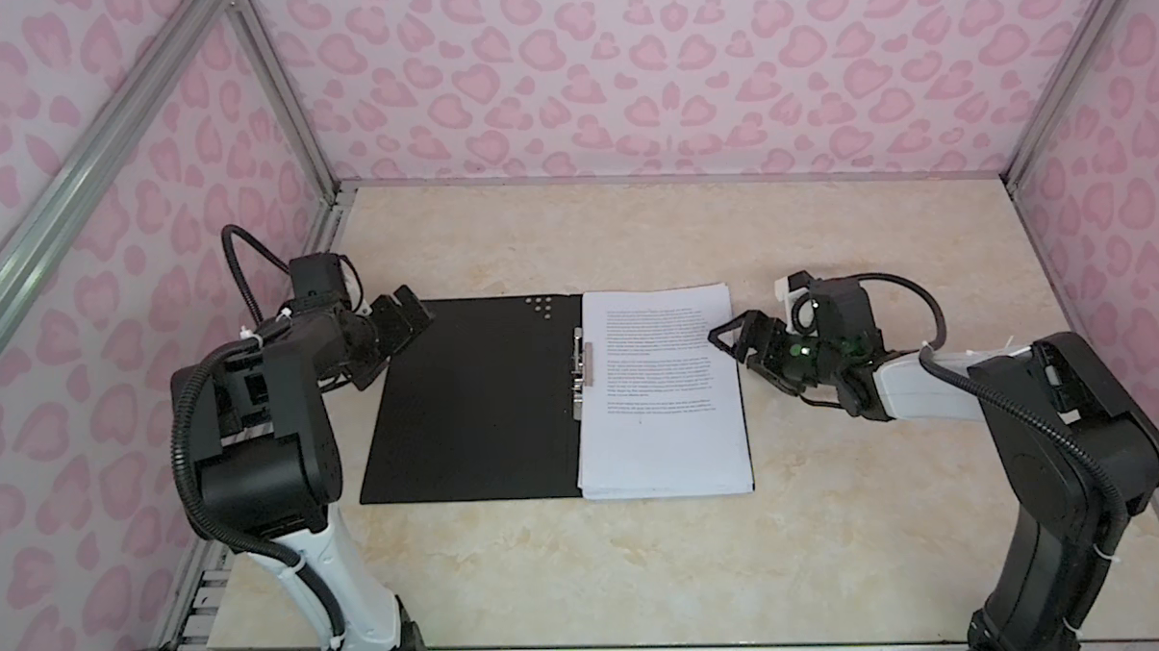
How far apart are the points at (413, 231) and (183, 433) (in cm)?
74.6
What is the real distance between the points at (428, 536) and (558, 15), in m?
0.71
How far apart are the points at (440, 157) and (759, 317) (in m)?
0.64
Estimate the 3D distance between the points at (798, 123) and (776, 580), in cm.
69.5
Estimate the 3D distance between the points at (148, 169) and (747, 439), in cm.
79.8
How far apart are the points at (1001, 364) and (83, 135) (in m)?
0.89
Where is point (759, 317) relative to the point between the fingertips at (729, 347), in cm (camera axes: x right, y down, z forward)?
2.6, -4.9, -8.3
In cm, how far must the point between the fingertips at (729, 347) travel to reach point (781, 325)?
10.7
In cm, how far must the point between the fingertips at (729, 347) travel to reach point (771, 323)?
11.0
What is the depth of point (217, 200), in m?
0.98
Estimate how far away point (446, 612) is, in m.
0.81
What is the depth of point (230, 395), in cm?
55.1
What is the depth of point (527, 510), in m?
0.89
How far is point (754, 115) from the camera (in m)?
1.17
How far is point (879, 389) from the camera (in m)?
0.73
